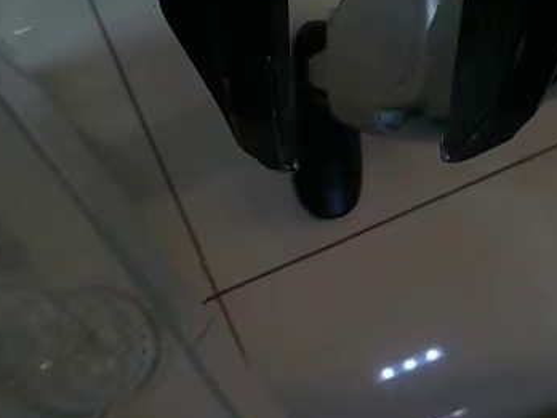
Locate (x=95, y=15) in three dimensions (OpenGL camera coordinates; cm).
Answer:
(-17.8, 18.7, -64.1)

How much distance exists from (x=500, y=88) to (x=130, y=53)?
1.972 ft

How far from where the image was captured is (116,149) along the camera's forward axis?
641 millimetres

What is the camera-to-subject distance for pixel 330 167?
0.626 m

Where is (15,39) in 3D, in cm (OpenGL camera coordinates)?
(-25.2, 16.2, -63.4)

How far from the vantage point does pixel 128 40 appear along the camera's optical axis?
0.644 meters

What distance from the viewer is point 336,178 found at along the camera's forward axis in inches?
24.80

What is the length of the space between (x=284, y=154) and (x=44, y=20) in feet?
1.984

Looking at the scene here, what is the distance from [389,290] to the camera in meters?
0.652

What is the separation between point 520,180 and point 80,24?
1.531 feet

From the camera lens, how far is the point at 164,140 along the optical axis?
0.647m

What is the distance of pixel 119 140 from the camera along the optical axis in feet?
2.106

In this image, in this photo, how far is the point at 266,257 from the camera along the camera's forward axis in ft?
2.131

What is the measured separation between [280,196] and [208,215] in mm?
75

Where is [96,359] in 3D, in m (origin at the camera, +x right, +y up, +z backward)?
(-0.056, -0.047, -0.197)

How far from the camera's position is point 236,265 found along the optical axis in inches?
25.46

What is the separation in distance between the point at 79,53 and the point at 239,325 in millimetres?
309
